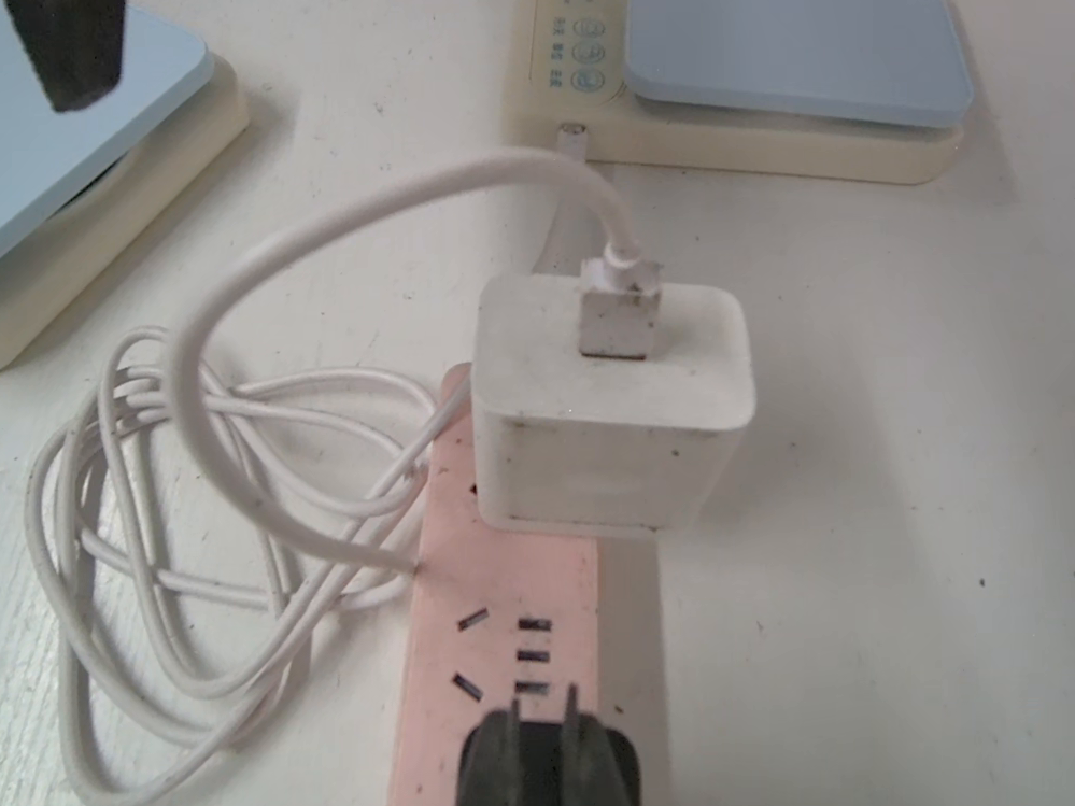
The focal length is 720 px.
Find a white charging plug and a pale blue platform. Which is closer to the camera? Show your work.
White charging plug: pixel (604, 440), depth ≈ 13.9 cm
Pale blue platform: pixel (790, 14), depth ≈ 27.6 cm
Comparison: 13.9 < 27.6
Answer: white charging plug
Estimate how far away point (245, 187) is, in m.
0.267
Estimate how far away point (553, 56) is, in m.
0.281
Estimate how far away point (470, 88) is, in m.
0.299
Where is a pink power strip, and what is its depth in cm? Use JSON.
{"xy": [503, 628], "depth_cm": 16.8}
